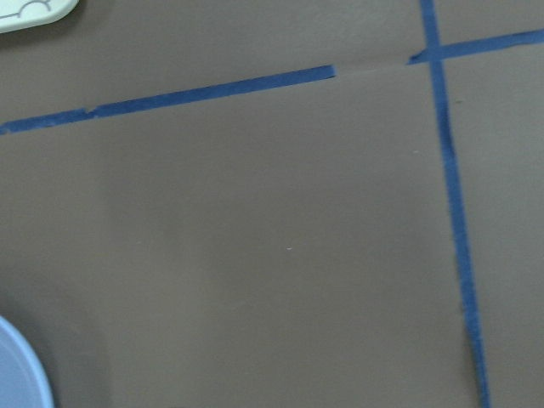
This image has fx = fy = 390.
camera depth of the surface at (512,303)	27.2 centimetres.
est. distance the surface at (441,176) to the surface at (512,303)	10.0 centimetres.
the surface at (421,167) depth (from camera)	28.3 centimetres.
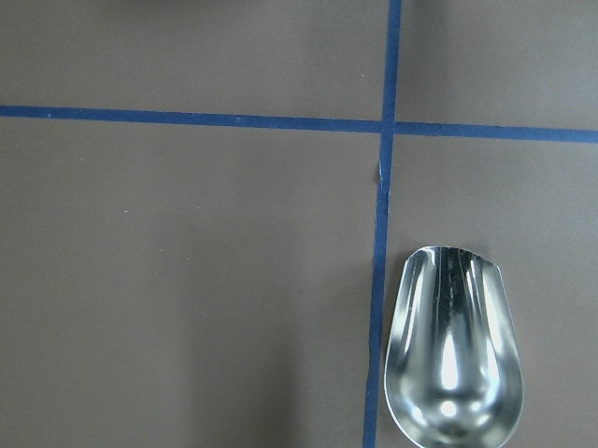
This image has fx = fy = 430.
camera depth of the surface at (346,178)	35.4 centimetres.
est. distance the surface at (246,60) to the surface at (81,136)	15.5 centimetres.
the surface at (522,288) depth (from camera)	34.4 centimetres.
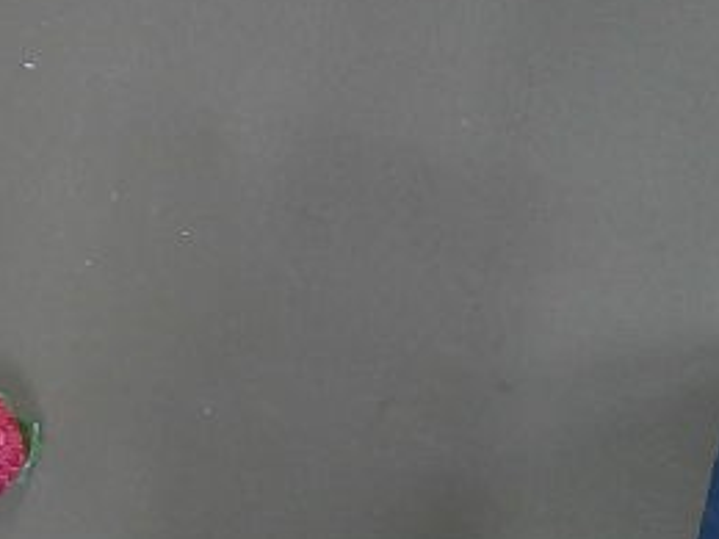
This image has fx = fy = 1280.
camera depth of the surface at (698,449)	33.7 centimetres.
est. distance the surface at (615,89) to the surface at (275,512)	14.7 centimetres.
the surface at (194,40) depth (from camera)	35.9 centimetres.
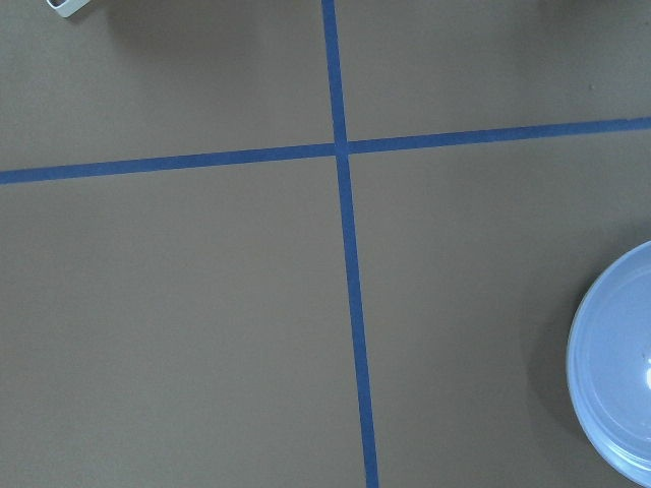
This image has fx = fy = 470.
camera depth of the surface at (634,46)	38.0 centimetres.
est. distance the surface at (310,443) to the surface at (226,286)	13.9 centimetres.
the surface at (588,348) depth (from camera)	37.2 centimetres.
